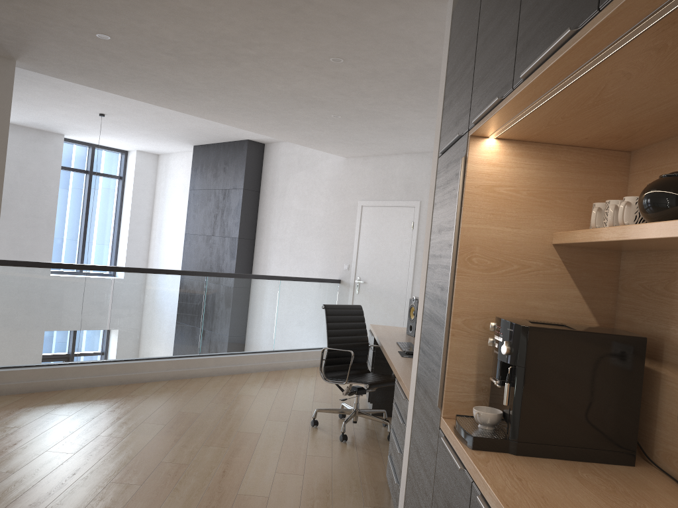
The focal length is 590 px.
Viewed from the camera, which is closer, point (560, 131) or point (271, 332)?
point (560, 131)

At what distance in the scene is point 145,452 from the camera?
382 cm

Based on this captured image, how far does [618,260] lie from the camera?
213 centimetres

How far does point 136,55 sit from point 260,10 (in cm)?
144

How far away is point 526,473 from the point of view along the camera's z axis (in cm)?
161

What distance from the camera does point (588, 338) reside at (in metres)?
1.77

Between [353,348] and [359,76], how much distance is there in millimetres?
2186

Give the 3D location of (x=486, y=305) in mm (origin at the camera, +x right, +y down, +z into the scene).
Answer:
(532, 185, 2121)

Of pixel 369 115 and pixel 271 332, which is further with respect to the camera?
pixel 271 332

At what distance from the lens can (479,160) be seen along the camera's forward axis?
212 centimetres

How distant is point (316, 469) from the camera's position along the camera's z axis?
3.82 metres

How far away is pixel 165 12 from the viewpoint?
340 cm

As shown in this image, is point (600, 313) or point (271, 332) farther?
point (271, 332)

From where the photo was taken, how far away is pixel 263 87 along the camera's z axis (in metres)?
4.76

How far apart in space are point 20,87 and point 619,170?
6913 mm

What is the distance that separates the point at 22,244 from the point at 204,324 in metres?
5.15

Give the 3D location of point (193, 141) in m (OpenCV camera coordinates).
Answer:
(-2.33, -1.80, 9.40)

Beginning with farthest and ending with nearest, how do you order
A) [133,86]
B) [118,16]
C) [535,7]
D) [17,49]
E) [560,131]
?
[133,86], [17,49], [118,16], [560,131], [535,7]

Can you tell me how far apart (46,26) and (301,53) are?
1674mm

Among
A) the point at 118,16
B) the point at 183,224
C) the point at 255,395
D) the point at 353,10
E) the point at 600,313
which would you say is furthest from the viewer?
the point at 183,224

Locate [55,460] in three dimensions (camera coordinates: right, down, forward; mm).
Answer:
(-1714, 1246, 3548)

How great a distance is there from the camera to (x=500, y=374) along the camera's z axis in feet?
6.11

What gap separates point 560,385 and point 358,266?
5.69 meters
